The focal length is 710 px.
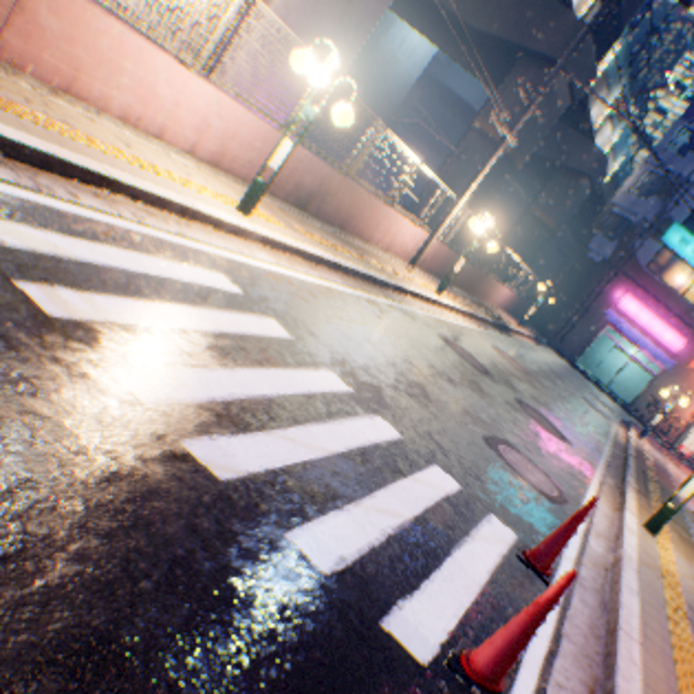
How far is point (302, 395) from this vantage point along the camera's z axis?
20.0 ft

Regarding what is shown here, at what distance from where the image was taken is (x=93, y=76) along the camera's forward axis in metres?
9.18

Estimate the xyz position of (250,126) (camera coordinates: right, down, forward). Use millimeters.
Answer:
(-1379, -3261, 11790)

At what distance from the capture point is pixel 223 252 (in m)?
8.66

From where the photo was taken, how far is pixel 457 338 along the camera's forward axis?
1614 centimetres

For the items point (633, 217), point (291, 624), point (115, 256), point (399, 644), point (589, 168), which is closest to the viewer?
point (291, 624)

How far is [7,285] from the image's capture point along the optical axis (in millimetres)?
4538

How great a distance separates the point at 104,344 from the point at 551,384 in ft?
63.7

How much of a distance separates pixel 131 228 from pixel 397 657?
5027 millimetres

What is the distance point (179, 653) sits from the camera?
2.67m

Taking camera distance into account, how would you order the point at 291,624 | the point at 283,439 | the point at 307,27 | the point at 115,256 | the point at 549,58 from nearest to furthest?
the point at 291,624
the point at 283,439
the point at 115,256
the point at 307,27
the point at 549,58

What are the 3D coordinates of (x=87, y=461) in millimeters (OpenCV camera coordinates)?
(-1180, 558, 3430)

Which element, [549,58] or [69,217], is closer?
[69,217]

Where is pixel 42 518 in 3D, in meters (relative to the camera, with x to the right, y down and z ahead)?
(-1.18, 0.70, 2.91)

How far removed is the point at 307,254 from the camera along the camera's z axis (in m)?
11.3

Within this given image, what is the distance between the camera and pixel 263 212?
11.5 m

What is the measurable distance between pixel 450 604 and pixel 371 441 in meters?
2.05

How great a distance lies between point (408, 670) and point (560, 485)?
6.93m

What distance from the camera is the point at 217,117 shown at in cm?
1112

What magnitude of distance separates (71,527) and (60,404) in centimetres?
93

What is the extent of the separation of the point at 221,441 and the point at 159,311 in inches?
64.9

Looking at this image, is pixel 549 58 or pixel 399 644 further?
pixel 549 58

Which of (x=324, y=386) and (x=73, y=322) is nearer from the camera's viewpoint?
(x=73, y=322)
